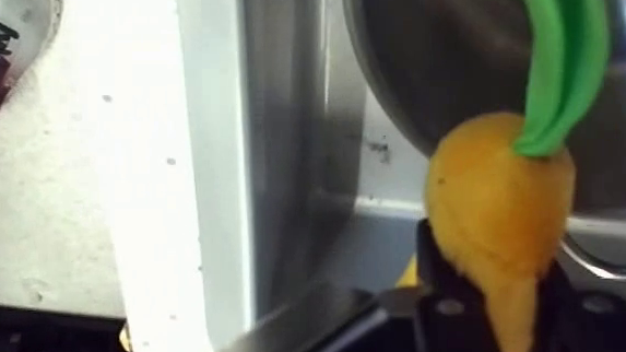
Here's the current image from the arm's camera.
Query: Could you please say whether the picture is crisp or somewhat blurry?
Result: The picture is somewhat blurry, with soft edges and little fine detail.
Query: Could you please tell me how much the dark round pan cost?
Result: I'm afraid the photo can't show what the pan cost.
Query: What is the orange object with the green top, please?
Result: A toy carrot
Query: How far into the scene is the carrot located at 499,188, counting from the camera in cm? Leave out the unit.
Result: 14.3
